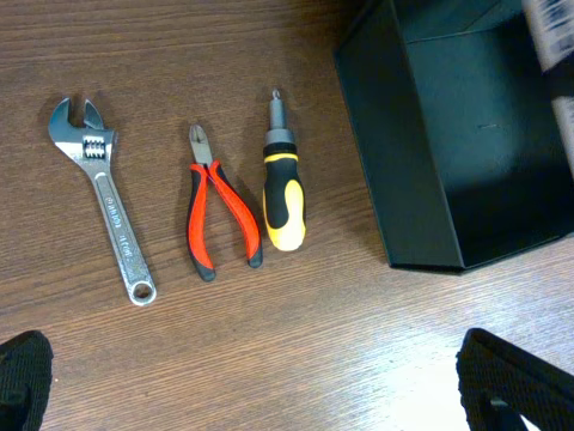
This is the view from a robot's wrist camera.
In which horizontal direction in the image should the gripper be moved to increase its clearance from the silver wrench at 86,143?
right
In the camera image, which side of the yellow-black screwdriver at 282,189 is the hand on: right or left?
left
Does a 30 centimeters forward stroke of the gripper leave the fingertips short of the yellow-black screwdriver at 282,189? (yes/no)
no
